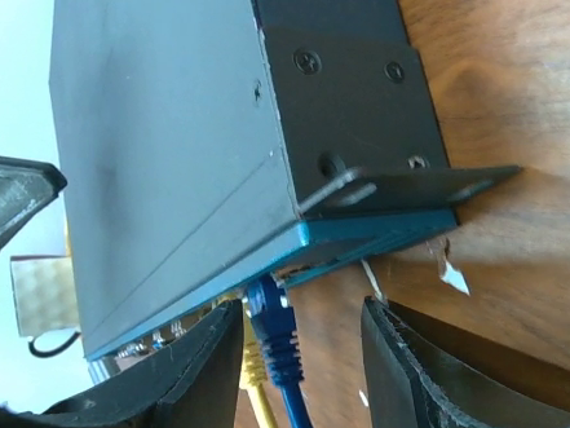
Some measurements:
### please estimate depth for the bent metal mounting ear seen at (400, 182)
Roughly 9.0 centimetres

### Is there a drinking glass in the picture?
No

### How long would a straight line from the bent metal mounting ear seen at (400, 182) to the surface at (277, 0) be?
Roughly 5.1 centimetres

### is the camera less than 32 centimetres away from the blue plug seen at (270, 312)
Yes

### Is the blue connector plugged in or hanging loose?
Plugged in

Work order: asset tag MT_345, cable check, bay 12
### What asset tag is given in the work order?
MT_345

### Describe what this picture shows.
A dark metal box with blue and yellow cables attached is seen close up against a brown wood-grain surface, with black gripper fingers near the blue cable.

